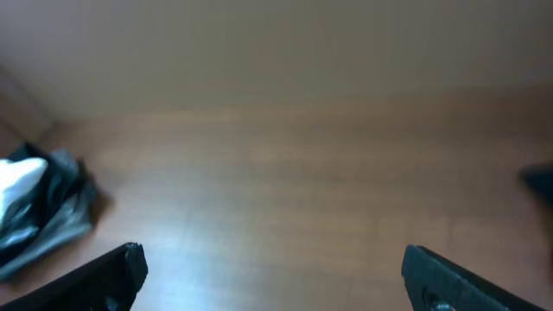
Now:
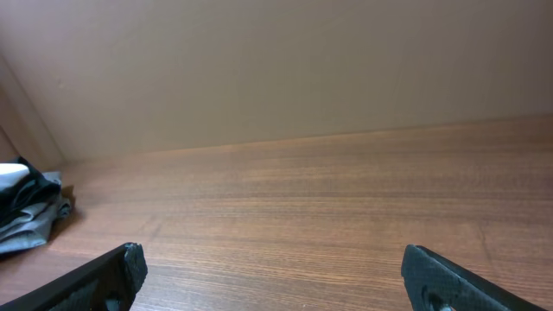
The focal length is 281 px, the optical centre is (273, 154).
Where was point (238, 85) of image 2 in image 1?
[235, 55]
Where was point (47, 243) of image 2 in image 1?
[93, 228]
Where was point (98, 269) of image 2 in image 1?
on the gripper
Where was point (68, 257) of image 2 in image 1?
[119, 242]
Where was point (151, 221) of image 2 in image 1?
[180, 205]
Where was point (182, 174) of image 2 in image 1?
[192, 148]
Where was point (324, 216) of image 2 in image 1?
[332, 203]
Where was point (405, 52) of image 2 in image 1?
[409, 30]
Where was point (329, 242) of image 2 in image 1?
[338, 230]
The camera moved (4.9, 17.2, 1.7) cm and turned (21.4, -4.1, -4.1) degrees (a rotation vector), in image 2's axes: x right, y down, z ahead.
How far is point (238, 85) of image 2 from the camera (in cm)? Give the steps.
In image 1: (235, 55)
Lens distortion: small
Corrected for the turn = (235, 55) rotated by (-21.4, 4.1, 4.1) degrees = (260, 162)
Disparity in y = 162 - 85 = 77 px
Pixels from centre = 162 - 154 = 8 px
Depth = (focal length * move down - pixels from centre * move ahead) / disparity = (281 * 17.2 - 8 * 1.7) / 77 = (4833.2 - 13.6) / 77 = 4819.6 / 77 = 62.6 cm
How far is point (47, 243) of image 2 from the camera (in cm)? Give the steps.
In image 1: (93, 228)
Lens distortion: small
Corrected for the turn = (93, 228) rotated by (-21.4, 4.1, 4.1) degrees = (82, 336)
Disparity in y = 336 - 243 = 93 px
Pixels from centre = 336 - 154 = 182 px
Depth = (focal length * move down - pixels from centre * move ahead) / disparity = (281 * 17.2 - 182 * 1.7) / 93 = (4833.2 - 309.4) / 93 = 4523.8 / 93 = 48.6 cm
